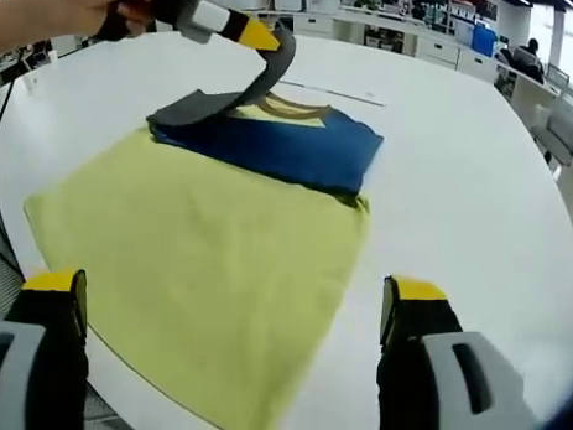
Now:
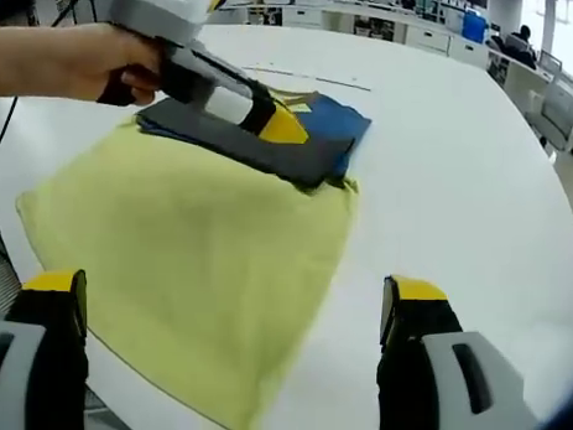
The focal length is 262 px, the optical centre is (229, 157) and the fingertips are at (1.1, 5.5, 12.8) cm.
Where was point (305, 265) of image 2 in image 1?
[315, 281]
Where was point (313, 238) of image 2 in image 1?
[323, 253]
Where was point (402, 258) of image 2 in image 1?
[410, 269]
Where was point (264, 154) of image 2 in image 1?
[278, 167]
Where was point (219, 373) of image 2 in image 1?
[229, 384]
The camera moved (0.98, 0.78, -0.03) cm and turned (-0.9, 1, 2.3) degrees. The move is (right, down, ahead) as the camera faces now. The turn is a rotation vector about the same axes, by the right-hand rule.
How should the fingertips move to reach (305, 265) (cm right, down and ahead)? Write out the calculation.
In image 1: (315, 281)
Lens distortion: too large to triangulate
Estimated depth ≈ 18.7 cm
Right of the camera ≈ 5.9 cm
Down from the camera ≈ 8.5 cm
Offset = (right, down, depth) - fingertips = (5.9, 8.5, 18.7) - (1.1, 5.5, 12.8) = (4.8, 3.0, 5.9) cm
Would closing now pinch that exact spot? no
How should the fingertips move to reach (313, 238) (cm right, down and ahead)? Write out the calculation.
In image 1: (323, 253)
Lens distortion: too large to triangulate
Estimated depth ≈ 20.6 cm
Right of the camera ≈ 7.1 cm
Down from the camera ≈ 6.9 cm
Offset = (right, down, depth) - fingertips = (7.1, 6.9, 20.6) - (1.1, 5.5, 12.8) = (6.0, 1.4, 7.8) cm
Would closing now pinch that exact spot? no
